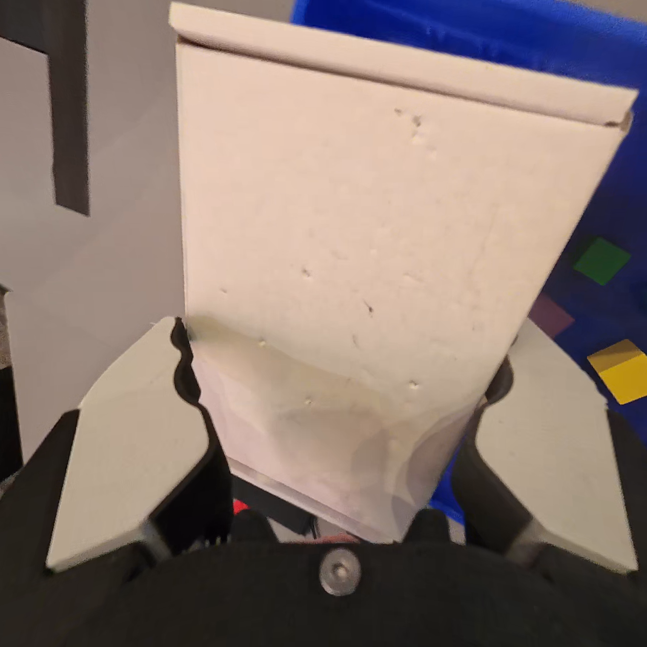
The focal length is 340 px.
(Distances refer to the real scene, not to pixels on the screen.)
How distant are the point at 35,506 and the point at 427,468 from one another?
102 mm

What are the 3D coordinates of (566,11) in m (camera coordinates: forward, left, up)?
(0.109, -0.079, 0.100)

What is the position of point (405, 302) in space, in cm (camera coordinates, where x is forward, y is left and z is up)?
(9.4, -2.3, 0.6)

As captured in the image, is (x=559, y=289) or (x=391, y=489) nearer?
(x=391, y=489)

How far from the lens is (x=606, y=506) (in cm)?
5.7

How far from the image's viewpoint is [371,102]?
0.079 m

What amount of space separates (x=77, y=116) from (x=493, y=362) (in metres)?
0.414

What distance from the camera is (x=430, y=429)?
0.108m

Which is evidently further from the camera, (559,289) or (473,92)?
(559,289)

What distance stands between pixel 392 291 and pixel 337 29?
5.70 inches

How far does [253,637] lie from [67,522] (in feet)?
0.130

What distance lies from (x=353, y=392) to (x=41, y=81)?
42.6cm

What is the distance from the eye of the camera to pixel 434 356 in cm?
9.7

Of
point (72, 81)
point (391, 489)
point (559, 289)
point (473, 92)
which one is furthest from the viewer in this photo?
point (72, 81)

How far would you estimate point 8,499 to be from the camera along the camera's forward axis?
0.065 meters

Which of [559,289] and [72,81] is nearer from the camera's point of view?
[559,289]

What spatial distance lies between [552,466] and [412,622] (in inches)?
1.62

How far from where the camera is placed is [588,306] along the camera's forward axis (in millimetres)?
213

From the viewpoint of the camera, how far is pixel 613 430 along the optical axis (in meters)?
0.070

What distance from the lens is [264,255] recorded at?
106 millimetres

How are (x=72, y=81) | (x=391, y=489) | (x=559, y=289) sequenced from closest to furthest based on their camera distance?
(x=391, y=489), (x=559, y=289), (x=72, y=81)

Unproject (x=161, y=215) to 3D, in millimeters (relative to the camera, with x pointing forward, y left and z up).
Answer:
(332, 148, 100)

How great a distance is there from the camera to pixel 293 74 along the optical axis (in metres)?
0.084
